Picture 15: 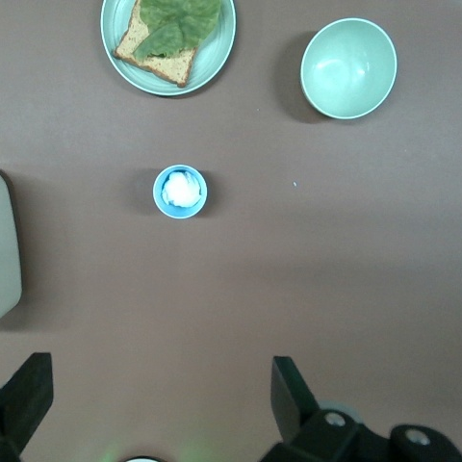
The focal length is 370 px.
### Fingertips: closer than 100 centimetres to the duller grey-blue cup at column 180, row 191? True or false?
True

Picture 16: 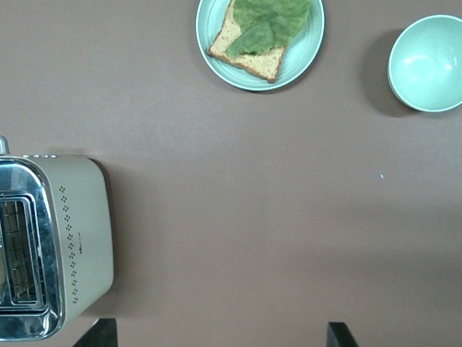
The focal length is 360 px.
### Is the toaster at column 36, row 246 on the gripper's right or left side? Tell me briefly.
The answer is left.

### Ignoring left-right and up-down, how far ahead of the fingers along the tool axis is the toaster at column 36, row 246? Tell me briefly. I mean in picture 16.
Around 30.4 centimetres forward.

